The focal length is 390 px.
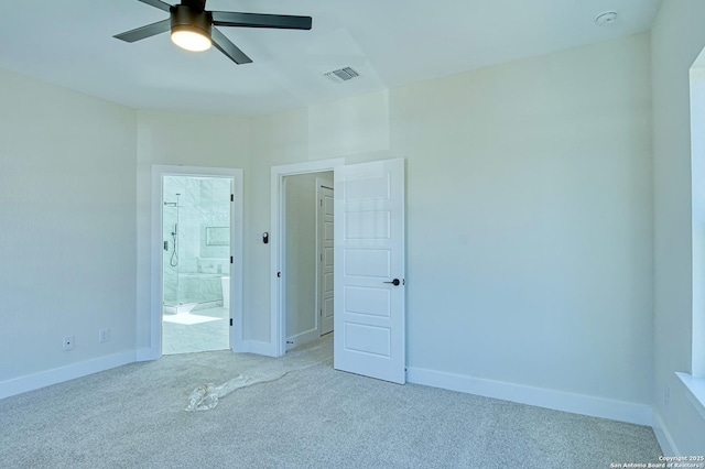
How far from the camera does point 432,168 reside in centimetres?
350

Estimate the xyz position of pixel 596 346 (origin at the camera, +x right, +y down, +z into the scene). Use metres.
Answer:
(1.78, 0.82, 2.84)

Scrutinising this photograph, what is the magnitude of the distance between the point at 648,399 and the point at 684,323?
0.97m

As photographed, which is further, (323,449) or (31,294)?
(31,294)

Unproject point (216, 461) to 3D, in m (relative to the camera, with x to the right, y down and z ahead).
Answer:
(-0.79, 1.32, 2.25)

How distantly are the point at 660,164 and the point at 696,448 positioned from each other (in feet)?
5.44

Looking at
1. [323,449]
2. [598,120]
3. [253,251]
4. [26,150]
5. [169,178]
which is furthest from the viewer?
[169,178]

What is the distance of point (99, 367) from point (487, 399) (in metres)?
3.73

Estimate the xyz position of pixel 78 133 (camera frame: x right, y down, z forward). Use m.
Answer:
(-2.68, -0.99, 3.80)

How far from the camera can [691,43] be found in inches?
75.1

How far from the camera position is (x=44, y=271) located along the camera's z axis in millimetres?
3547

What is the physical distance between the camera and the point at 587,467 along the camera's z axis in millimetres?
2203

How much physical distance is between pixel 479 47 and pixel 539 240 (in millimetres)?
1546

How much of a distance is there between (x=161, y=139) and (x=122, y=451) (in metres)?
3.21

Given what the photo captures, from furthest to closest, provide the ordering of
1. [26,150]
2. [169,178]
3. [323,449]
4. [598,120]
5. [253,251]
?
[169,178] > [253,251] > [26,150] > [598,120] > [323,449]

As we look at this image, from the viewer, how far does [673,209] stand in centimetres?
224

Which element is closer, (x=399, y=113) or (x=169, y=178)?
(x=399, y=113)

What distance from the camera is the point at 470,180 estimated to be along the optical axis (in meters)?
3.33

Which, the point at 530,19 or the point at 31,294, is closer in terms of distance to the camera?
the point at 530,19

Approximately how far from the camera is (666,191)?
7.78 ft

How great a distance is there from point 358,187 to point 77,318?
3.03m

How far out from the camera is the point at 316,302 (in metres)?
5.23

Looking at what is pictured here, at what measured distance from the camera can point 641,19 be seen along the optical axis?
254 cm
